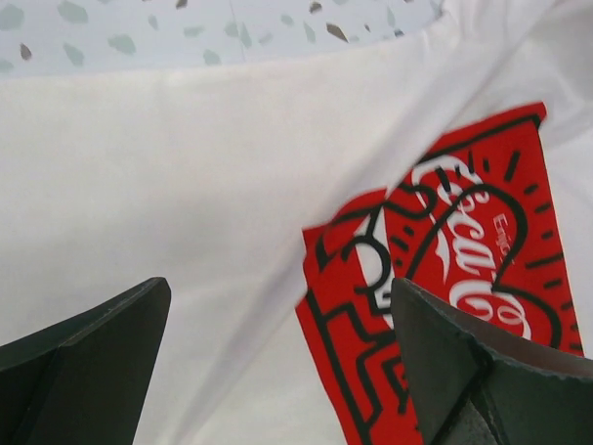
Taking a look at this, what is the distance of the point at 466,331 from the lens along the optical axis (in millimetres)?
90

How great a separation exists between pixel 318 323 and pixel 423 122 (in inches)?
6.72

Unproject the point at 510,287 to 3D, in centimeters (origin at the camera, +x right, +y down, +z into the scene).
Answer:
(18.0, 5.4, 31.7)

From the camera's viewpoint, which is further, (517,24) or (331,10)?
(517,24)

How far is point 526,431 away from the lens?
0.204 ft

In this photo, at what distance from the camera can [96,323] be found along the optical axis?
0.096m

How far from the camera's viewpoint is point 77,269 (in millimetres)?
217

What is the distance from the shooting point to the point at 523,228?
32.2cm

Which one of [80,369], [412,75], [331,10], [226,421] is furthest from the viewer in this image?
[412,75]

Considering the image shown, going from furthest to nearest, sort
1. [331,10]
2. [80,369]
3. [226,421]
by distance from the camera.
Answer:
1. [331,10]
2. [226,421]
3. [80,369]

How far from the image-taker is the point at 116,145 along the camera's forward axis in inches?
8.83

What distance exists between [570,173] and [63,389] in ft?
1.332

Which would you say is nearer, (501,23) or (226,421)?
(226,421)

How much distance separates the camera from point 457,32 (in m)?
0.303

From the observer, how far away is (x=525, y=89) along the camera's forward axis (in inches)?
12.83

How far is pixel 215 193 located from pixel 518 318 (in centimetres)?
27.0

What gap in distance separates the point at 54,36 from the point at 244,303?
0.192 meters

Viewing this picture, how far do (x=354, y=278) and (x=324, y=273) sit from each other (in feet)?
0.076

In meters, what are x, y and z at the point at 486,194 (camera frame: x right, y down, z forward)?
(0.156, -0.023, 0.310)

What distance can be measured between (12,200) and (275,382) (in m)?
0.191

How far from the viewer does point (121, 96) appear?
0.739ft

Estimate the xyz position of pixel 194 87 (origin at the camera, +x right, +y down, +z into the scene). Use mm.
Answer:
(-64, -85, 239)

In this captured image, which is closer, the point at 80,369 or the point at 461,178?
the point at 80,369
